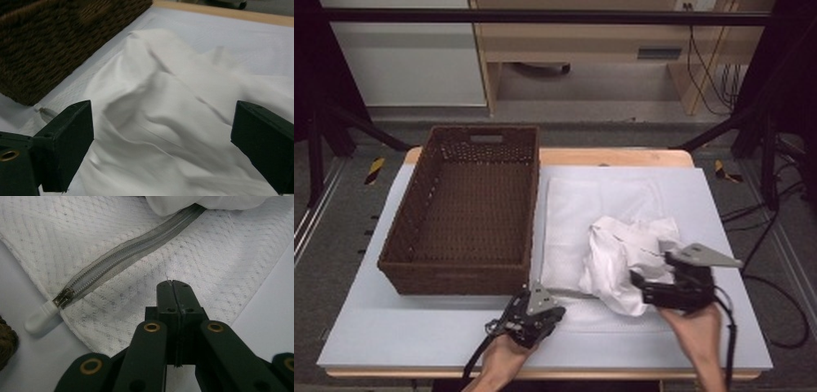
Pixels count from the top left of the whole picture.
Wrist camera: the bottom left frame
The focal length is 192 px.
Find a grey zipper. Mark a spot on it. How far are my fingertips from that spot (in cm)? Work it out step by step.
Where the fingertips would meet: pixel (168, 298), depth ~ 11.4 cm
Grey zipper: pixel (128, 255), depth ~ 12.7 cm
Ahead = object depth - fingertip depth = 12.7 - 11.4 = 1.3 cm
Right of the fingertips ~ -2.5 cm
Down from the fingertips ~ -2.8 cm
Total distance = sqrt(ahead**2 + right**2 + down**2) = sqrt(1.3**2 + (-2.5)**2 + (-2.8)**2) = 4.0 cm
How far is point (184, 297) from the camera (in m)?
0.081
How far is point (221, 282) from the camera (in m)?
0.128
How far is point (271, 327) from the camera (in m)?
0.118
